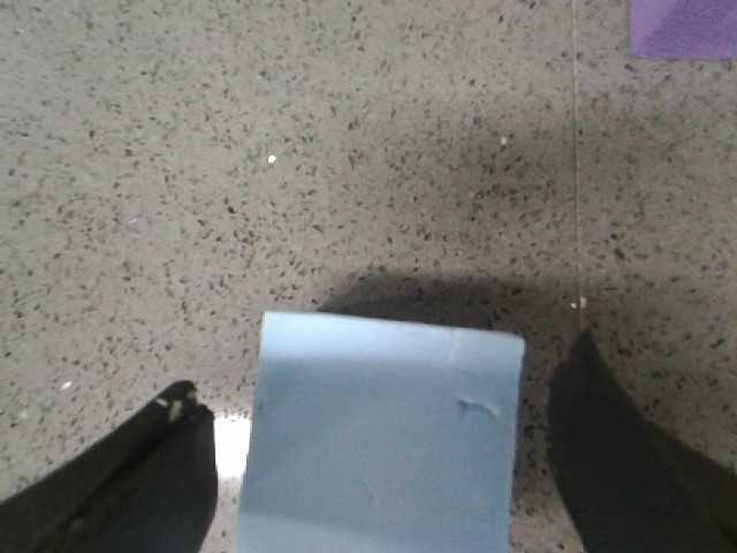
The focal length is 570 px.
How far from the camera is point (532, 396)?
18.5cm

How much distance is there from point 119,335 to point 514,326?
0.14 meters

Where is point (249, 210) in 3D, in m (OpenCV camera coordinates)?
(-0.041, -0.019, 0.200)

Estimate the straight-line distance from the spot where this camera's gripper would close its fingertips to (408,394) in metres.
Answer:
0.02

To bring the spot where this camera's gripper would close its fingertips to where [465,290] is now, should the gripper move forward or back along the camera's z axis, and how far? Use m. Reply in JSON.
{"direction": "forward", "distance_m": 0.074}

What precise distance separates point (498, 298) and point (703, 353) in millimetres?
65

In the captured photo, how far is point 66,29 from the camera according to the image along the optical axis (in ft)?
0.71

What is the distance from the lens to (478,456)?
12.7cm

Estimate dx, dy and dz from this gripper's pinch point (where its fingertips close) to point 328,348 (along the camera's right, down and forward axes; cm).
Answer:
(-1.1, -1.2, 1.7)

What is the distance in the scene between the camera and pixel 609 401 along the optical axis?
9.7 cm

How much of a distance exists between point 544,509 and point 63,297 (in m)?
0.18

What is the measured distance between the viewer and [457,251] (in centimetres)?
19.2

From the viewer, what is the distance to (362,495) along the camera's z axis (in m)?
0.13

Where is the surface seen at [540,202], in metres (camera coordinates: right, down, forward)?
(0.059, -0.021, 0.191)

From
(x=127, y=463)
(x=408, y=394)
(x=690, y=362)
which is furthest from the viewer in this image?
(x=690, y=362)

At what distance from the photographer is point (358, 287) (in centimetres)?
19.4

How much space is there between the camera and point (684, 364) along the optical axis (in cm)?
18.1

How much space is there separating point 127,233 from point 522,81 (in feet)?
0.49

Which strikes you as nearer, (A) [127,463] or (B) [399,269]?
(A) [127,463]

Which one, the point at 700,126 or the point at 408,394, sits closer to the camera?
the point at 408,394

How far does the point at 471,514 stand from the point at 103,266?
0.491 feet

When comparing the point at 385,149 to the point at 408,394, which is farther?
the point at 385,149

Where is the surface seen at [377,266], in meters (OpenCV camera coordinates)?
(0.004, 0.001, 0.194)

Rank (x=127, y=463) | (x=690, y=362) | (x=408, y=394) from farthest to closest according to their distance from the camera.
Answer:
(x=690, y=362) → (x=408, y=394) → (x=127, y=463)

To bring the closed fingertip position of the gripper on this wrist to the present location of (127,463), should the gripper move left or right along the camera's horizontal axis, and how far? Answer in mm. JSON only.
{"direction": "left", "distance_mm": 37}

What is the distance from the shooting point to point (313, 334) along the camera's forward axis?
13.4cm

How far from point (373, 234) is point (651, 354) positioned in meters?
0.10
